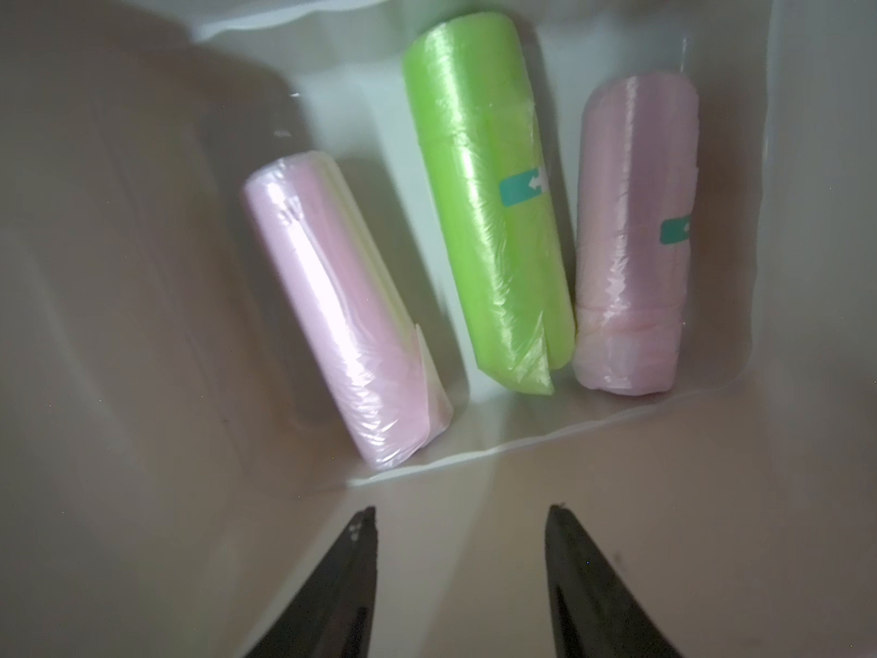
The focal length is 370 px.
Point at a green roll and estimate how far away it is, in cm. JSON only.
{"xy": [462, 64], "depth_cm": 13.3}
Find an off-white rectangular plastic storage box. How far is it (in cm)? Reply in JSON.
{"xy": [784, 499], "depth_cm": 14.6}
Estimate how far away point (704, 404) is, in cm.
19.5
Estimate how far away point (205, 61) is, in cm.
13.8
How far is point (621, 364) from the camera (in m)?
0.19
